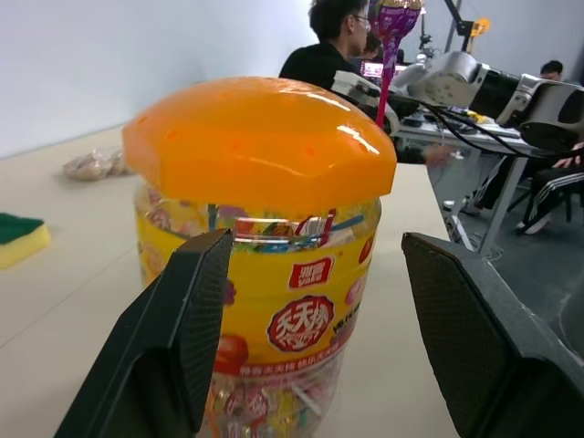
(1) Compare the depth of the spot at pixel <161, 188> and the spot at pixel <193, 383>. Which is farther?
Solution: spot at pixel <161, 188>
(2) What distance separates the spot at pixel <228, 342> from the spot at pixel <161, 188>? Measure in inches.
Solution: 3.2
(3) In this picture, how far from the camera is the spot at pixel <228, 342>? Measure in inches.
Solution: 6.7
(4) Compute the depth of the spot at pixel <4, 335> in camera coordinates. Measure in inches.
Solution: 10.6
